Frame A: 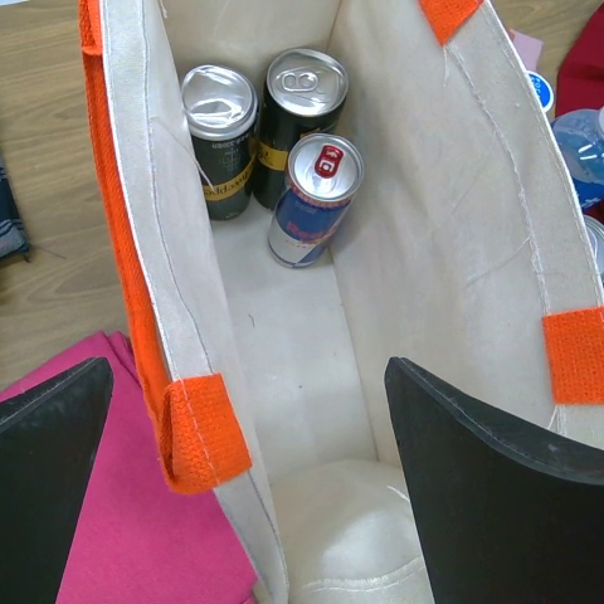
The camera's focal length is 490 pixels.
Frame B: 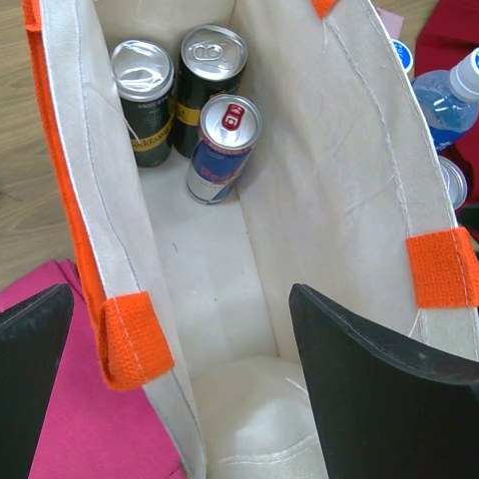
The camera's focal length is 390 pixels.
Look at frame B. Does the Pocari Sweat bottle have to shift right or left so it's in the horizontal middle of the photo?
left
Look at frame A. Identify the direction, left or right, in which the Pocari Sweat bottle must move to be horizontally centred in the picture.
left
